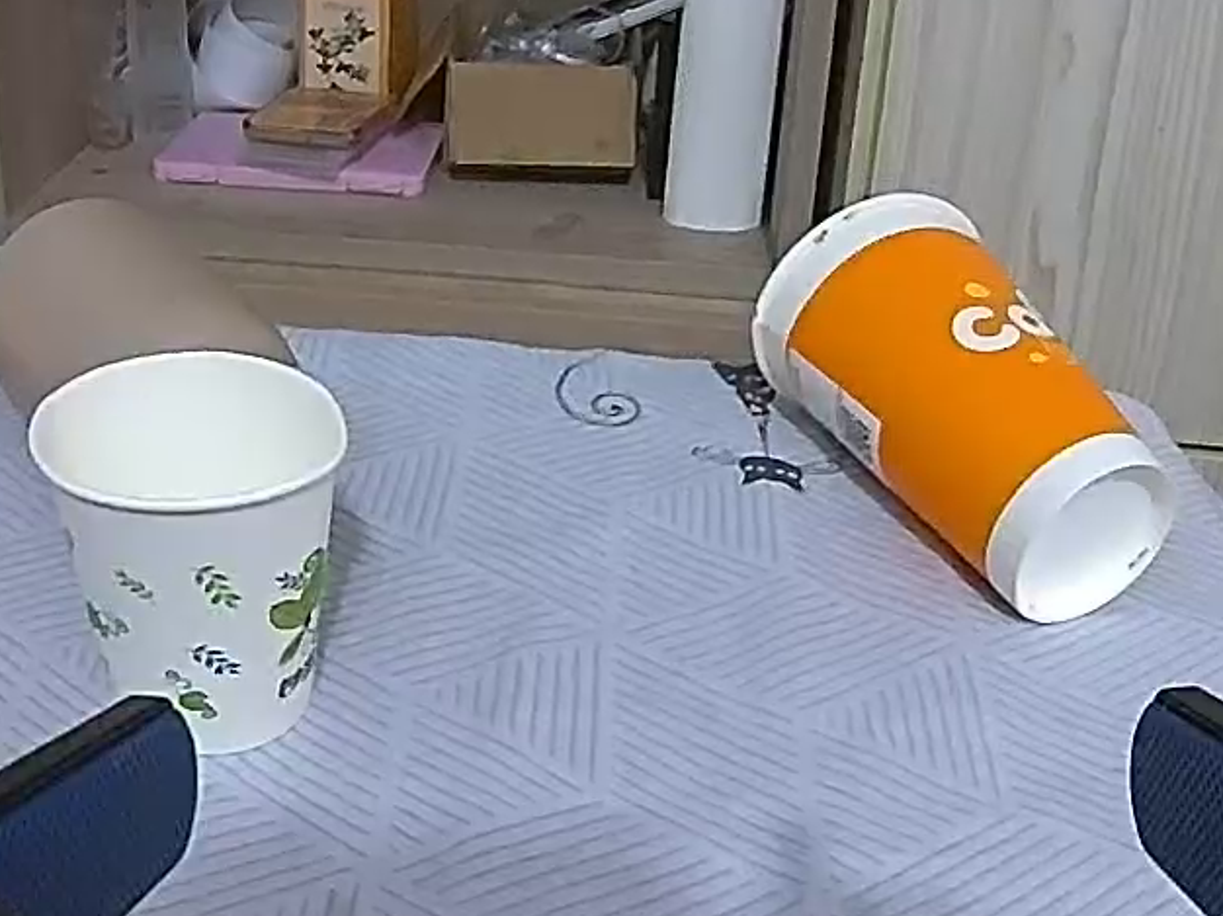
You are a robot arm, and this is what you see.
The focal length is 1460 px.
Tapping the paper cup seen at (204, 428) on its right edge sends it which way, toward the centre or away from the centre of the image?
Away from the centre

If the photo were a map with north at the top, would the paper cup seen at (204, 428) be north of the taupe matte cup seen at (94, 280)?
No

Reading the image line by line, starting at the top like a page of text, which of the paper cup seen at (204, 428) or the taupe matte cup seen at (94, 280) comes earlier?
The taupe matte cup

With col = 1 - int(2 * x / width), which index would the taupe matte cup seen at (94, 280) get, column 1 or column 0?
Column 1

